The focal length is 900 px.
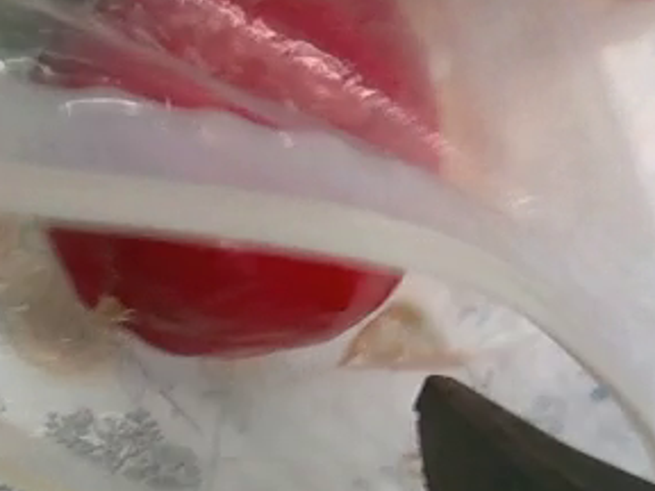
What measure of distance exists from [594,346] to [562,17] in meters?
0.079

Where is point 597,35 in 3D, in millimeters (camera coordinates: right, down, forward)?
(59, -47, 212)

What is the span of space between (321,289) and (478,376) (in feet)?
0.273

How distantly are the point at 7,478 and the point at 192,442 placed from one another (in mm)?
49

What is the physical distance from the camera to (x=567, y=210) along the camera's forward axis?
0.727 feet

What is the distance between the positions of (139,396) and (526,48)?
4.80 inches

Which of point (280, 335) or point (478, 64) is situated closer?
point (280, 335)

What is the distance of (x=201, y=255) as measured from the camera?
151mm

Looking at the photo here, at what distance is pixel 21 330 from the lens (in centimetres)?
21.3

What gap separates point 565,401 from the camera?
231mm

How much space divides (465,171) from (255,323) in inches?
3.01

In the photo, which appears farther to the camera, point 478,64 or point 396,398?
point 396,398

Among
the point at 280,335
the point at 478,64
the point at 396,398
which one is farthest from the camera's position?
the point at 396,398

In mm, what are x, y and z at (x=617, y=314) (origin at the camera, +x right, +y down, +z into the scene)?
(69, 17, 228)

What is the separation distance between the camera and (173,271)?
0.501 feet

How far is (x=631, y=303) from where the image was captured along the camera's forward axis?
22.8 cm

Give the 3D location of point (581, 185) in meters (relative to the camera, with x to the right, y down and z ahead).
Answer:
(0.058, -0.014, 0.221)

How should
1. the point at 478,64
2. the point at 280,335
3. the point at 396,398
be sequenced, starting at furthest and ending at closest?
the point at 396,398 → the point at 478,64 → the point at 280,335

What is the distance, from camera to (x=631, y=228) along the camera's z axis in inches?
8.83

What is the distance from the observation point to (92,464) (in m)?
0.222

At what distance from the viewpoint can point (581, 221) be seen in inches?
8.76

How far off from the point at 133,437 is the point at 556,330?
0.107m
